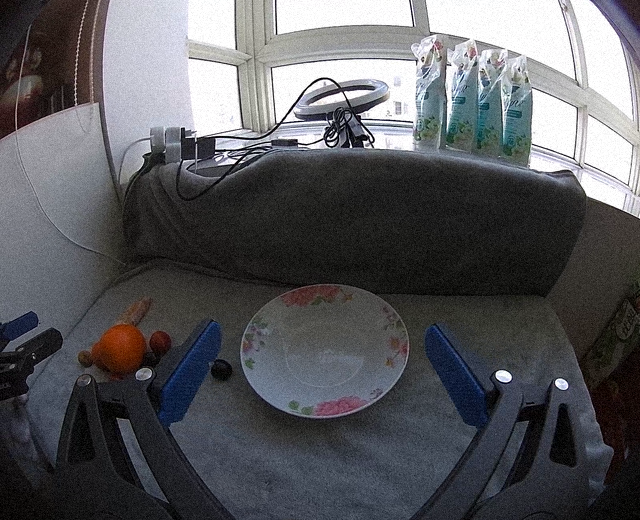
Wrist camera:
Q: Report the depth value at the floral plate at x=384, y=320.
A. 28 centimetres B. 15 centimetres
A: A
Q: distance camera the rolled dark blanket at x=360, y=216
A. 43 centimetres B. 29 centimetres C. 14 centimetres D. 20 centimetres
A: B
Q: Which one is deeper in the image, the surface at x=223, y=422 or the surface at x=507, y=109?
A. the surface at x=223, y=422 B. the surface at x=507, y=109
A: B
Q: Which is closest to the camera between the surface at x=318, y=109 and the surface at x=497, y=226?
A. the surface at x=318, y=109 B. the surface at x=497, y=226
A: B
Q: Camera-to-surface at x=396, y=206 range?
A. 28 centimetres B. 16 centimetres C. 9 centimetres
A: A
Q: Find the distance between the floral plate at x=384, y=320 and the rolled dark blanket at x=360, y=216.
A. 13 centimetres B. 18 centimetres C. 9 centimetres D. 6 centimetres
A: A
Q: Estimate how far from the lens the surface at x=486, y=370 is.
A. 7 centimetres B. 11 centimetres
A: A
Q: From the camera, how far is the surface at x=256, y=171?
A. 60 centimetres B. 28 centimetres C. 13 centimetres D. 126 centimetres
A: B
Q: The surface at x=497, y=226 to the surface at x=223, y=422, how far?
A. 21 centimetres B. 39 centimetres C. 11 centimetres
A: B
